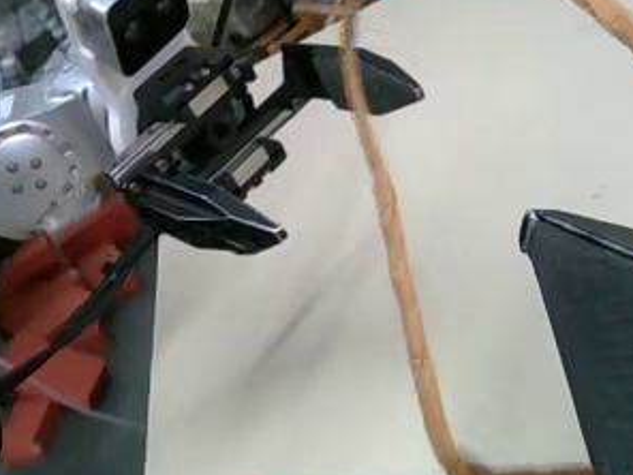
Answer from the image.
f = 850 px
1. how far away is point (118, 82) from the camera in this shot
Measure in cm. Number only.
33.2
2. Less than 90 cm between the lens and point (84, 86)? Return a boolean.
true
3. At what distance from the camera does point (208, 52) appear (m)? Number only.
0.347
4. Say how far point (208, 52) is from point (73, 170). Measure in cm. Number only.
8.9
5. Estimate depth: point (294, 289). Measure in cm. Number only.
53.1
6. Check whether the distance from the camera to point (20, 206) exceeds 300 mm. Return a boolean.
true
